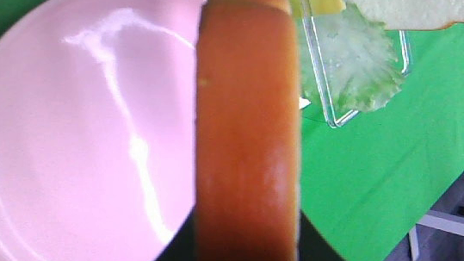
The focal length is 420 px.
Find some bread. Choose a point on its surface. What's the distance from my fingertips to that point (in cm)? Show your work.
Where the fingertips would meet: pixel (241, 232), depth: about 12.1 cm
Bread: pixel (248, 135), depth: about 7.0 cm
Forward = object depth - fingertip depth = 7.0 - 12.1 = -5.1 cm
Right of the fingertips: about 0.1 cm
Down from the fingertips: about -2.9 cm
Distance = sqrt(forward^2 + right^2 + down^2) = sqrt((-5.1)^2 + 0.1^2 + (-2.9)^2) = 5.9 cm
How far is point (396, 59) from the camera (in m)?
0.385
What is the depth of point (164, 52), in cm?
26.9
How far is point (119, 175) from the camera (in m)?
0.265
